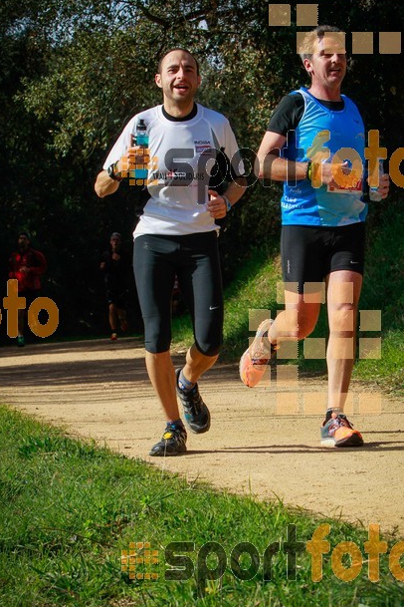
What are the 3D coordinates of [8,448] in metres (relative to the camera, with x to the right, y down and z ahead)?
(-1.22, 0.91, 6.70)

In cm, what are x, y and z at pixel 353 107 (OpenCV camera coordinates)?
(92, -119, 651)

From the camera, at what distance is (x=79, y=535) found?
433 cm

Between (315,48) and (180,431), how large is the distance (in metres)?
2.46

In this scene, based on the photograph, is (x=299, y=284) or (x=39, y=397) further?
(x=39, y=397)

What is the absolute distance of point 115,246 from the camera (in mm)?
21261

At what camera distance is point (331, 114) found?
635 cm

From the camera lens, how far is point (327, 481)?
17.4 feet

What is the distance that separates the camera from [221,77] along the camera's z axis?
1770 centimetres

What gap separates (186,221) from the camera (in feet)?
20.9

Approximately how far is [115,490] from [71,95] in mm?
13901

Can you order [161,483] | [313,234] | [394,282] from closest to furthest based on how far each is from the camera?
1. [161,483]
2. [313,234]
3. [394,282]

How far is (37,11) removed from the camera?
1964cm

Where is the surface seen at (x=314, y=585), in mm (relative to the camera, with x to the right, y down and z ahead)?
(351, 874, 3308)

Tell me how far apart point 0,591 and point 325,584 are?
1.26 m

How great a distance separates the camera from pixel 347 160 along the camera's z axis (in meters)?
6.26

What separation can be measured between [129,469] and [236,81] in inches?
473

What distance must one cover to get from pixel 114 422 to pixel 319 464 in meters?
2.80

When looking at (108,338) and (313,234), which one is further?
(108,338)

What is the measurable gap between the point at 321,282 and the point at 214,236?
0.72 metres

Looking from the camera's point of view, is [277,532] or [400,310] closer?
[277,532]

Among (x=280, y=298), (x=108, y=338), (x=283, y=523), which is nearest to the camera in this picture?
(x=283, y=523)

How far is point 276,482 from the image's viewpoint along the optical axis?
17.7ft
